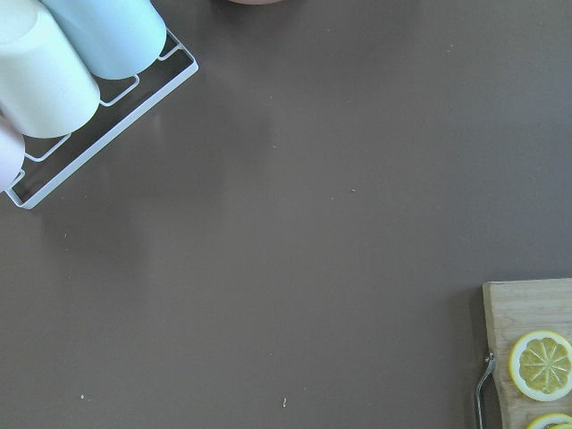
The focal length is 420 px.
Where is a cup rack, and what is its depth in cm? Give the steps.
Position in the image: (131, 96)
Opposite edges: (5, 192), (182, 45)
Apparent size = √((182 - 5)² + (192 - 45)²) = 230 px
Actual size ≈ 22.9 cm
Distance from the camera = focal length × actual size / apparent size = 420 × 22.9 / 230 = 41.8 cm
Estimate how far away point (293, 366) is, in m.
0.379
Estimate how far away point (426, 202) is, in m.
0.400
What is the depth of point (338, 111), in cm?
41.7
